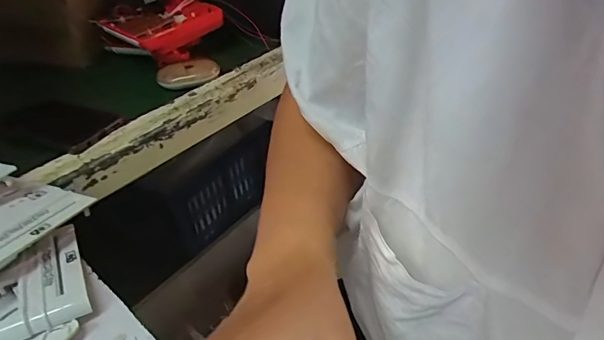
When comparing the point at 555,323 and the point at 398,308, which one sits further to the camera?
the point at 398,308

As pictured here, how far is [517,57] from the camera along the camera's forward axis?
0.189m

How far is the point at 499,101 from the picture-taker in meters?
0.197

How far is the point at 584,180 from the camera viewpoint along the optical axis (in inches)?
7.01

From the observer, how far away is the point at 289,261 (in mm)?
251

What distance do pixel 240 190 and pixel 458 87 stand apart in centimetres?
96.0

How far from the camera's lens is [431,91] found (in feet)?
0.736

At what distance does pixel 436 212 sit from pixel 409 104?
0.194 ft

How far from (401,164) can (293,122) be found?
0.144 meters

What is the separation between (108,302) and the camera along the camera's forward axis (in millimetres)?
359

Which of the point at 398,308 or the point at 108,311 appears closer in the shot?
the point at 398,308

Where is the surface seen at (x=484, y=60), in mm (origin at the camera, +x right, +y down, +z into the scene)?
(81, -49, 199)

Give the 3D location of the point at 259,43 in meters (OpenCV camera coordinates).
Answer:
(-0.077, -0.226, 0.801)

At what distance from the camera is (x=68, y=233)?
0.418 m

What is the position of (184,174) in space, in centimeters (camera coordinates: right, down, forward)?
(-24.4, 0.9, 92.8)

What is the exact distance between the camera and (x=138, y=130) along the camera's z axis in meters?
0.534

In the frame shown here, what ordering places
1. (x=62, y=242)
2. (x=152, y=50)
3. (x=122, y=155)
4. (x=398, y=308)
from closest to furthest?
(x=398, y=308) → (x=62, y=242) → (x=122, y=155) → (x=152, y=50)

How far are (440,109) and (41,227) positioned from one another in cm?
33.6

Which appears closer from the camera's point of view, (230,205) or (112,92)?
(112,92)

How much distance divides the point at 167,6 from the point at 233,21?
106mm

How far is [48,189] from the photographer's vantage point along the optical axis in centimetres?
42.0

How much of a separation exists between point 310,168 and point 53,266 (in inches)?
9.03

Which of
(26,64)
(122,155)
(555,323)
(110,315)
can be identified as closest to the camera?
(555,323)
